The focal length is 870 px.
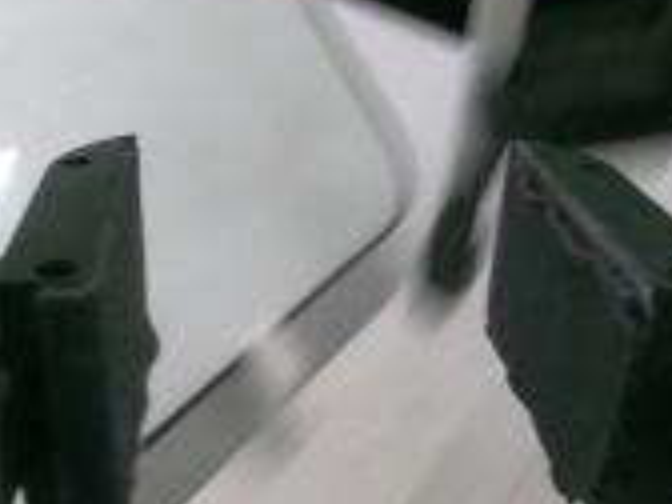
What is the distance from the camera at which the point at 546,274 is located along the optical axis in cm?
10.2

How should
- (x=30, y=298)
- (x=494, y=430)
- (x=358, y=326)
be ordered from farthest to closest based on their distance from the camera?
(x=358, y=326), (x=494, y=430), (x=30, y=298)

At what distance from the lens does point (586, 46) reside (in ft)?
0.694

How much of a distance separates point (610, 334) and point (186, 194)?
194 millimetres

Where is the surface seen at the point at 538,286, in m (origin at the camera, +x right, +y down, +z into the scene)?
(0.024, 0.004, 0.105)

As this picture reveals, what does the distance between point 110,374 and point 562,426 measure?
50mm

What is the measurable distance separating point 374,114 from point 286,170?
0.058 m

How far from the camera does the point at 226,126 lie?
11.23 inches

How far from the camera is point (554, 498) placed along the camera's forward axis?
28.0cm

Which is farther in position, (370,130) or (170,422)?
(370,130)

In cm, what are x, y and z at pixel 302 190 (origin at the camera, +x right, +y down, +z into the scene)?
(-1.2, -2.1, 29.9)

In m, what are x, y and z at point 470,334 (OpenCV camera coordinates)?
(0.050, 0.031, 0.333)

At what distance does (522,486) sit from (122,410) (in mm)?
221

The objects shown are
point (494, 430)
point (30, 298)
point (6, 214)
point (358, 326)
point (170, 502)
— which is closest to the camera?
point (30, 298)

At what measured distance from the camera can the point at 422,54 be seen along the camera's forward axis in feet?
1.700

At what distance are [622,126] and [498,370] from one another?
147 mm

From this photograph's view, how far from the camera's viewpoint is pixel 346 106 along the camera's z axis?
1.080ft

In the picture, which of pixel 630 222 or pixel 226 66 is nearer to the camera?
pixel 630 222

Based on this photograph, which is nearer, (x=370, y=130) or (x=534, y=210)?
(x=534, y=210)

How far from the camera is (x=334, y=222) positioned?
30.5 centimetres

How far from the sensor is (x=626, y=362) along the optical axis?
8.5 centimetres

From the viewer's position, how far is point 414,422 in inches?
11.60

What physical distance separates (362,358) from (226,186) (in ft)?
0.270
